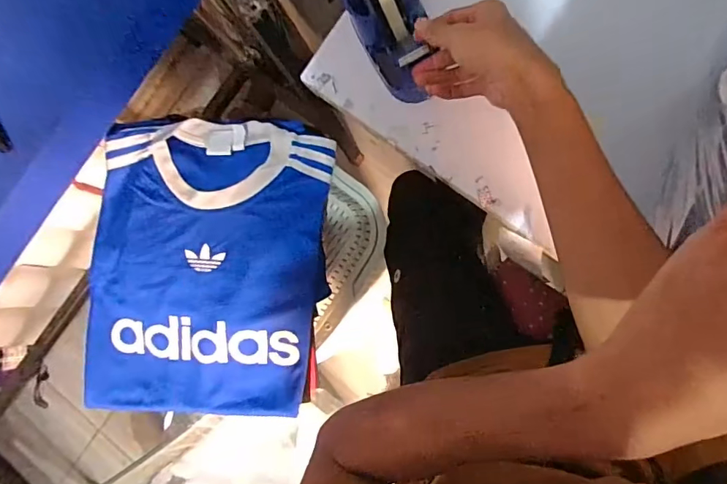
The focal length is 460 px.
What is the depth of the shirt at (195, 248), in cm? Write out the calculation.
Opposite edges: (204, 119), (204, 414)
Actual span ≈ 36.6 cm
Apparent span = 414 - 119 = 295 px
Depth = focal length · actual span / apparent span = 460 · 36.6 / 295 = 57.1 cm
